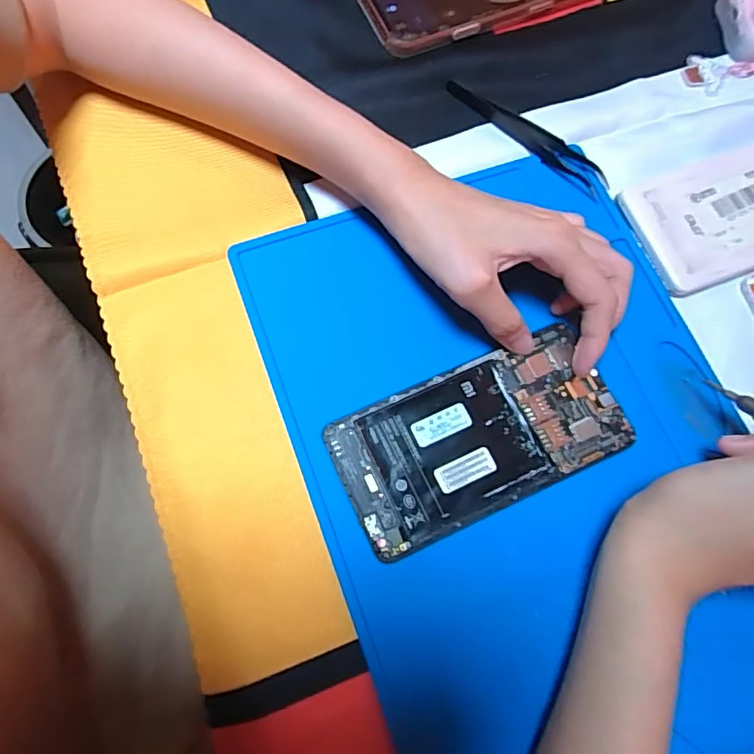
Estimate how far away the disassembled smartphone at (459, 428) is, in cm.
27.4
